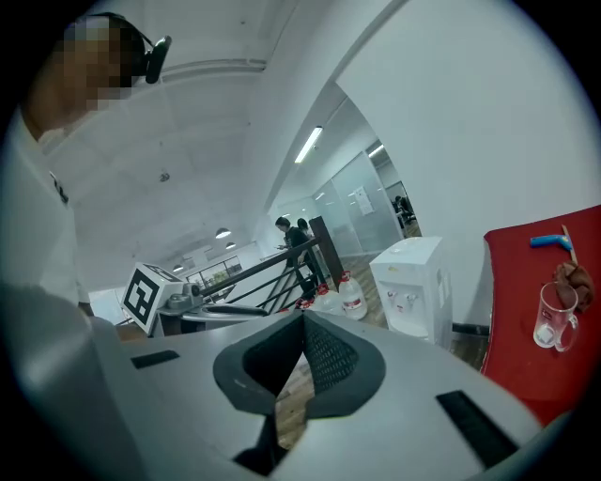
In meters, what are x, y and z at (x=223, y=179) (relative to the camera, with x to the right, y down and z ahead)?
(-2.110, -1.627, 3.293)

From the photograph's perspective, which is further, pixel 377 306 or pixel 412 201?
pixel 377 306

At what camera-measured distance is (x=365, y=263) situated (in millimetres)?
3131

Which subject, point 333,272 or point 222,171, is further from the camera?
point 222,171

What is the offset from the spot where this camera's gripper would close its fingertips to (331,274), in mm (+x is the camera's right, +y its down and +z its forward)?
(387, 415, 1830)

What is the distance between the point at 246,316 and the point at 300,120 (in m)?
1.668

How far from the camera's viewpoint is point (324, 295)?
1.435 meters

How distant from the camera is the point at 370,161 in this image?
2728 mm

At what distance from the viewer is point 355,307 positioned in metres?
1.428

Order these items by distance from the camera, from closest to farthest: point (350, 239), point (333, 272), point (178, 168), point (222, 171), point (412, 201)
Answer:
point (412, 201), point (333, 272), point (178, 168), point (222, 171), point (350, 239)

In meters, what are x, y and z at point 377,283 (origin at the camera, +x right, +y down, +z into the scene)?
(0.393, 0.222, 0.688)

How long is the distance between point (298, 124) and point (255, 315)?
66.46 inches

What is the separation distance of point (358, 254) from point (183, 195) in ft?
16.324

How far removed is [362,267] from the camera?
116.80 inches

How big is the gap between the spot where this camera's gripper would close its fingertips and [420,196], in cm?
98.4

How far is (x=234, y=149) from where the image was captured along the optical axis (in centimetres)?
261.3

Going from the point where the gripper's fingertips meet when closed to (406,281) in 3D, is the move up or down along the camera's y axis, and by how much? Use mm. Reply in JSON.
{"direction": "down", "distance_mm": 118}

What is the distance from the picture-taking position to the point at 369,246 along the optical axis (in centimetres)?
356.4

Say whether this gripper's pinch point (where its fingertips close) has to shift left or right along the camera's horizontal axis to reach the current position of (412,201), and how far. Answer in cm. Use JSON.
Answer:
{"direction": "right", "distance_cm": 69.8}

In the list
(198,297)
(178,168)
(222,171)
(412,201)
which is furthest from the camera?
(222,171)

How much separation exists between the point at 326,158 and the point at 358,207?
5.291 feet

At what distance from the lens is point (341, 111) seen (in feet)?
7.014

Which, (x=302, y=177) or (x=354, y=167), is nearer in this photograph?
(x=354, y=167)

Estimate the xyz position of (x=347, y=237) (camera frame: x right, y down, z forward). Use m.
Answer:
(1.287, -0.122, 4.036)

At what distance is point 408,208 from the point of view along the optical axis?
4419 mm

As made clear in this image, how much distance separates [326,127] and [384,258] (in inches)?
124.68

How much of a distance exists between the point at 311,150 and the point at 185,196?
3.451 metres
